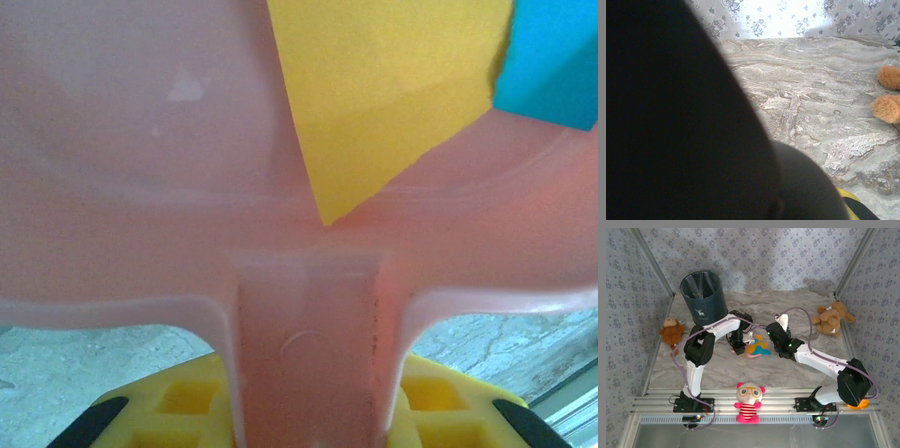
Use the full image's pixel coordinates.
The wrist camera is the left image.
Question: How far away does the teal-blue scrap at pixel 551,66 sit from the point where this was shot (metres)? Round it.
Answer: Depth: 0.07 metres.

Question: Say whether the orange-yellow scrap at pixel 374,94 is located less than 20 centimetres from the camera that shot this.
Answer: yes

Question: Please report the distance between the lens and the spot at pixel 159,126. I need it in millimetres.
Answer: Maybe 73 millimetres.

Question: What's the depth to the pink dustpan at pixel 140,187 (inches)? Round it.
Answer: Close to 3 inches.

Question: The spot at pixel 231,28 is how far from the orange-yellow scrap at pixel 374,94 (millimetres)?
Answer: I'd say 30 millimetres.

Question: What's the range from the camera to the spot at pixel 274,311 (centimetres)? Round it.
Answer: 6 centimetres.

